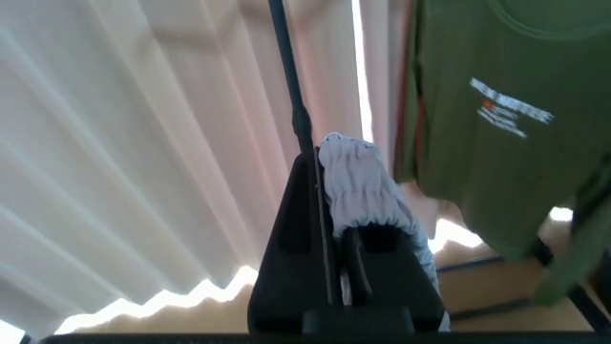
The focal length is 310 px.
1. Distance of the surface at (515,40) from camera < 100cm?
yep
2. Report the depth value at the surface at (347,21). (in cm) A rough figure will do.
The camera is 63cm from the surface at (347,21).
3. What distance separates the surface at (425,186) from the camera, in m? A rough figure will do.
The surface at (425,186) sits about 0.89m away.
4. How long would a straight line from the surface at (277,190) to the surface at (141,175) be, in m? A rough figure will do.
~0.39m
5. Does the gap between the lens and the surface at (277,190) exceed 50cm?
yep
